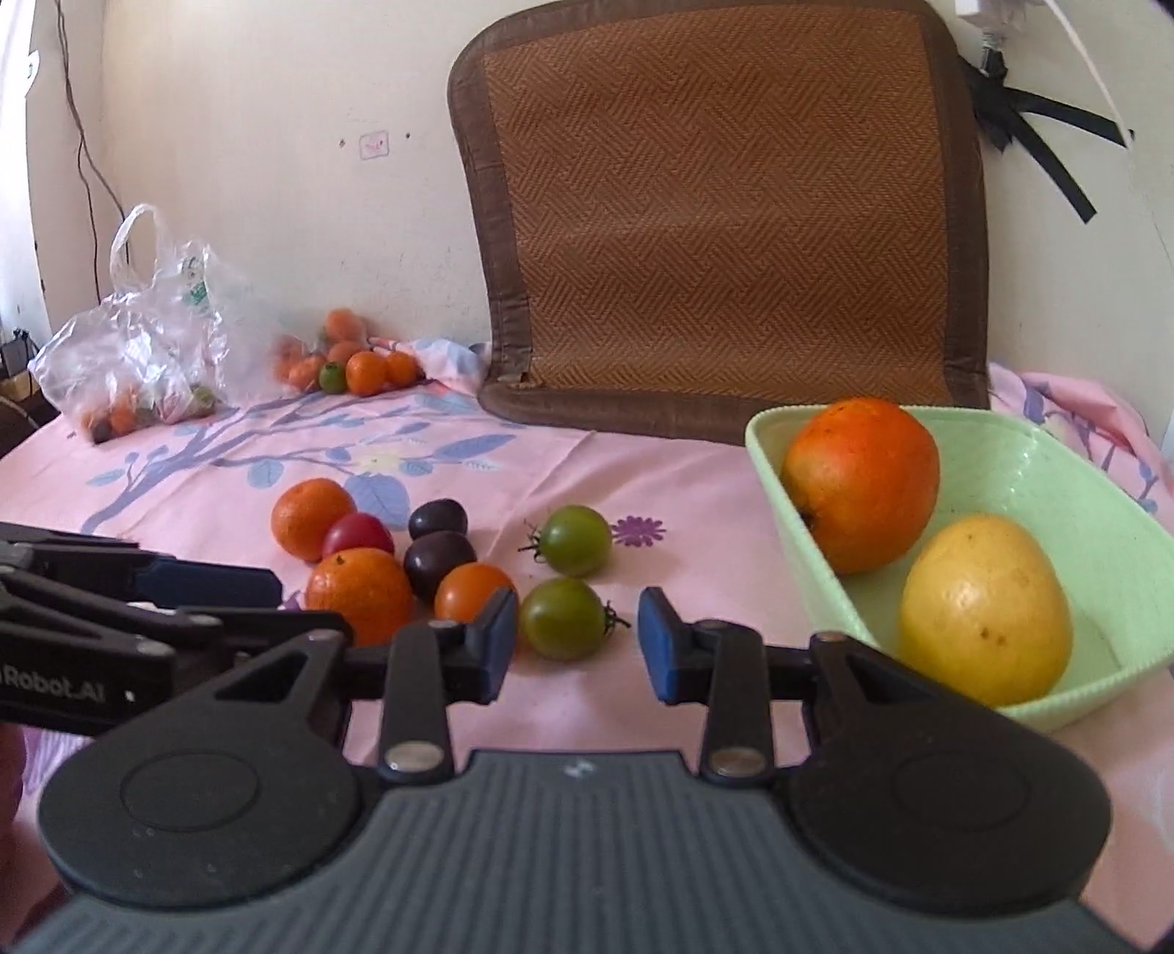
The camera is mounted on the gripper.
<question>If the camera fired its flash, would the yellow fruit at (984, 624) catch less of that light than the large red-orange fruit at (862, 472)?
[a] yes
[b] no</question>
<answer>b</answer>
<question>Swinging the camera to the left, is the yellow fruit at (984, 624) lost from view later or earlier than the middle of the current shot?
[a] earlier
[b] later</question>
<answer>a</answer>
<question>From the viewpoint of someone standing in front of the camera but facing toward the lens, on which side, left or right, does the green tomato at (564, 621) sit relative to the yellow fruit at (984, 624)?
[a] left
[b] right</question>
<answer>b</answer>
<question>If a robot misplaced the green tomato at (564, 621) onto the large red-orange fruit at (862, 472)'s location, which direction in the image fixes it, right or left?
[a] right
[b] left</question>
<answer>b</answer>
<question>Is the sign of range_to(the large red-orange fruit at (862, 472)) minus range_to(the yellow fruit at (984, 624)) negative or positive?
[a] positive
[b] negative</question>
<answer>a</answer>
